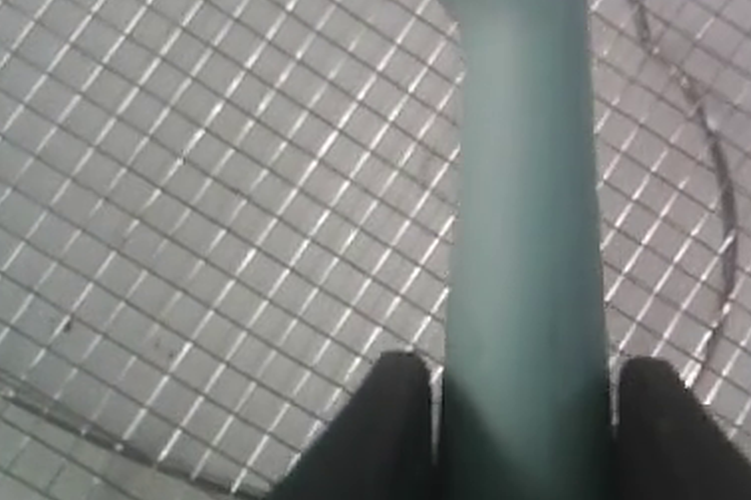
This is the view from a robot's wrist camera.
In camera coordinates, the peeler near [514, 134] has a depth of 109 mm.
Lining up the fingers on the peeler near [514, 134] means moving them 0 mm to the left and 38 mm up.
